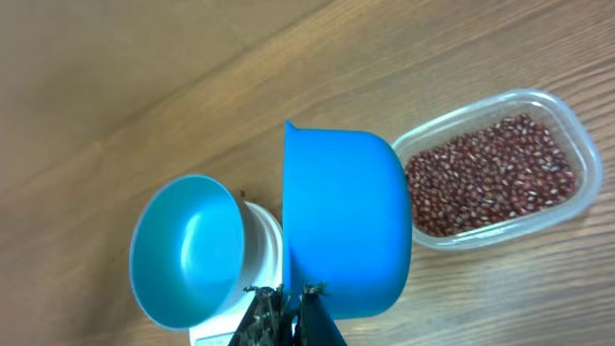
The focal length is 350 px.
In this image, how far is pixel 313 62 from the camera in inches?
19.89

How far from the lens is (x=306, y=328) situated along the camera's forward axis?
0.068 metres

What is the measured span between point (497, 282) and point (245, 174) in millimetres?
332

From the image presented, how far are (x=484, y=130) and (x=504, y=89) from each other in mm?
80

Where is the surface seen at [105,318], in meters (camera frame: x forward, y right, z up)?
(0.540, -0.323, -0.233)

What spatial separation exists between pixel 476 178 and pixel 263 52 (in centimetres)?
38.0

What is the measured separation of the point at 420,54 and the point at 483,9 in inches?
3.32

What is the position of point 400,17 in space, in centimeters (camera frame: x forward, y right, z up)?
(46.4, 12.2, 20.4)

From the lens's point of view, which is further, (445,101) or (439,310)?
(445,101)

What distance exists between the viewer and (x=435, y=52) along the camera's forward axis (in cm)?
42.8

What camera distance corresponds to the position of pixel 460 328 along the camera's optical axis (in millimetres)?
334

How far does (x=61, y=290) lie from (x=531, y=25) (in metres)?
0.815

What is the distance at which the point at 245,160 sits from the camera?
19.96 inches

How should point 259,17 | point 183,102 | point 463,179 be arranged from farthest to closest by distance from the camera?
1. point 183,102
2. point 259,17
3. point 463,179

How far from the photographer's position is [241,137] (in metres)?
0.525

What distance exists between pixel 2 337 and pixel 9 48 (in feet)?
1.797

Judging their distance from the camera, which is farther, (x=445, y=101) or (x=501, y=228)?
(x=445, y=101)

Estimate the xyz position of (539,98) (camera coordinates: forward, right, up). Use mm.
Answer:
(296, 194, 62)

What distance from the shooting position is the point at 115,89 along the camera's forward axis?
0.592 meters

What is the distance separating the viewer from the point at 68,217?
66.3 centimetres

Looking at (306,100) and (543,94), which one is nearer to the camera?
(543,94)

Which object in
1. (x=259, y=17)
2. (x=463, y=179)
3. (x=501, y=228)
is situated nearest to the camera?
(x=501, y=228)

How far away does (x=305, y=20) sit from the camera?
0.536 m
